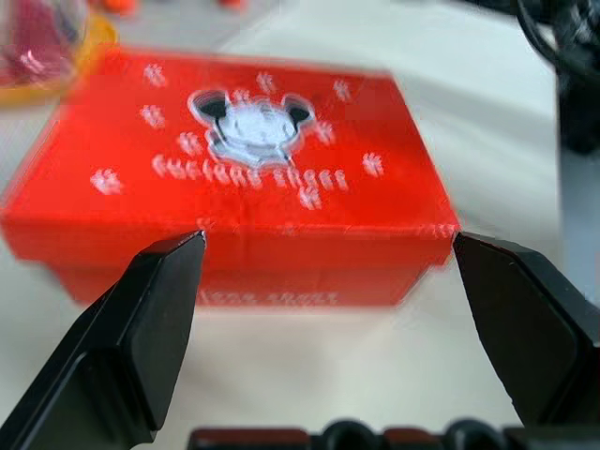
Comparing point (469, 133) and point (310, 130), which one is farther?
point (469, 133)

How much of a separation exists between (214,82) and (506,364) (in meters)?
0.207

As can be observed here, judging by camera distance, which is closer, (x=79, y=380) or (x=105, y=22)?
(x=79, y=380)

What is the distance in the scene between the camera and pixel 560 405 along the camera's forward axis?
64mm

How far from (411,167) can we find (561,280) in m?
0.129

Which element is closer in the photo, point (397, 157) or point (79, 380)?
point (79, 380)

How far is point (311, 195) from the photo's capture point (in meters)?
0.169

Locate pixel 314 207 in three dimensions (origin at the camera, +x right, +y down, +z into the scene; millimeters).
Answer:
(7, -8, 164)

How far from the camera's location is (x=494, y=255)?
3.31 inches

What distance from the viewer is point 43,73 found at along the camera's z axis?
301 mm

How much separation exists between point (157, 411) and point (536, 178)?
1.190 ft

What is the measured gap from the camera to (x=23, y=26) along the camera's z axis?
31.8 centimetres

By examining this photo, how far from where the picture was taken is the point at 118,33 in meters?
0.405

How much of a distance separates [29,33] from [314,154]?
0.303 m

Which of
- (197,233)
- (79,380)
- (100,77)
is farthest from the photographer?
(100,77)

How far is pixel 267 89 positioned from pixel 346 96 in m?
0.049

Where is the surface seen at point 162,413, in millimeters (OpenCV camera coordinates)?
(-27, 37, 72)

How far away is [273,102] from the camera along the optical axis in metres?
0.215

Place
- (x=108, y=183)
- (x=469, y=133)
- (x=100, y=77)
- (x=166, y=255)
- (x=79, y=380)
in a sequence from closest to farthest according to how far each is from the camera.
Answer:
(x=79, y=380), (x=166, y=255), (x=108, y=183), (x=100, y=77), (x=469, y=133)

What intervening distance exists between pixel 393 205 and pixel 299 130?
6.8 cm

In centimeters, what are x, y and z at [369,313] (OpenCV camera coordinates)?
(4.2, 5.3, 22.1)

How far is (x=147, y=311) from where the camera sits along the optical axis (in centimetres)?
6.6

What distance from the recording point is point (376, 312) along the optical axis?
0.222 metres
